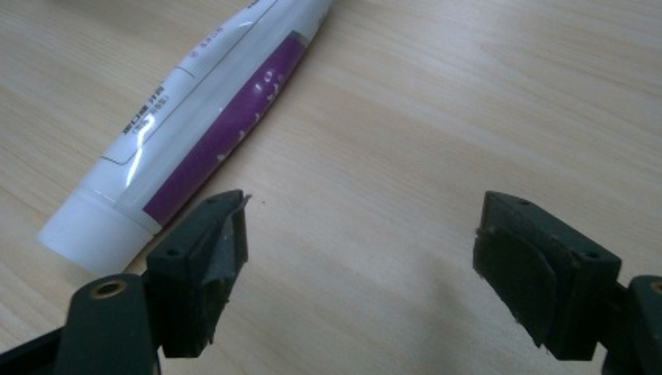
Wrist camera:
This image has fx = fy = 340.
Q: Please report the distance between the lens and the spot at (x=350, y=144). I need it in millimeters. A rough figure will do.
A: 152 millimetres
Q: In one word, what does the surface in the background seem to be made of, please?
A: Wood
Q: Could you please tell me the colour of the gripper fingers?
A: The gripper fingers are black.
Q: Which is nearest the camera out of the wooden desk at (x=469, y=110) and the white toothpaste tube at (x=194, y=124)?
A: The white toothpaste tube
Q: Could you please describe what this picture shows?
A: A white and purple tube with a white cap lies on a light wood-grain surface, with two dark gripper fingers in the foreground.
